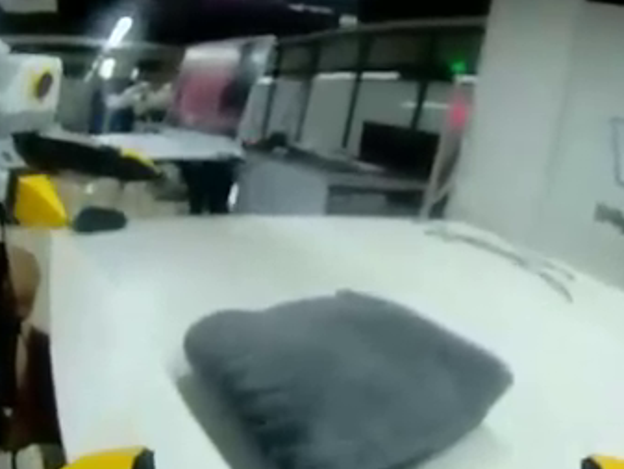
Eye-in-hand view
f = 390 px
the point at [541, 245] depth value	2520 mm
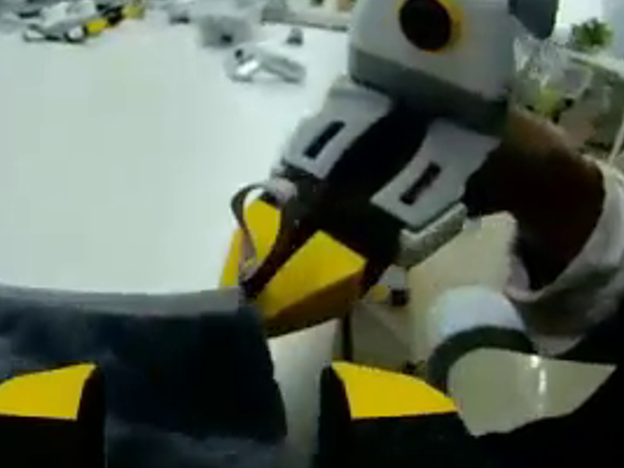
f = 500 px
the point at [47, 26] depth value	945 mm
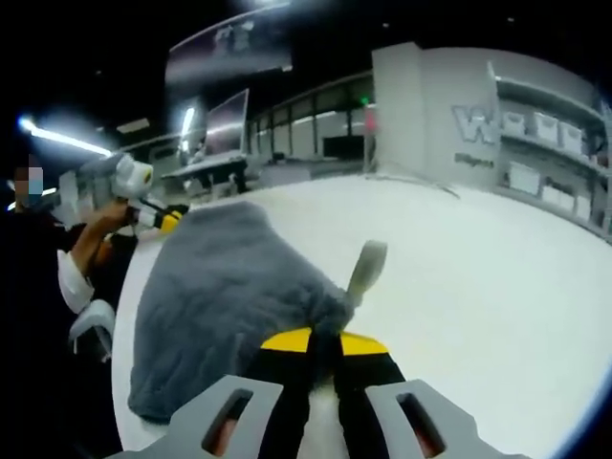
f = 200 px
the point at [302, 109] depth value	4199 mm
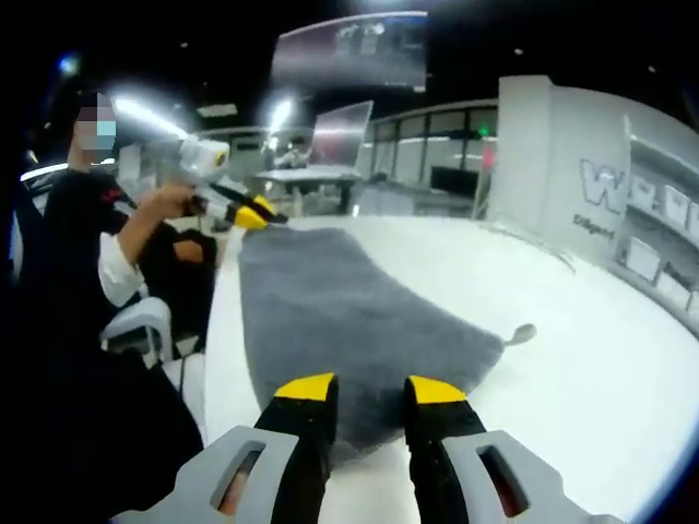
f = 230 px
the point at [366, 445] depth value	102 mm
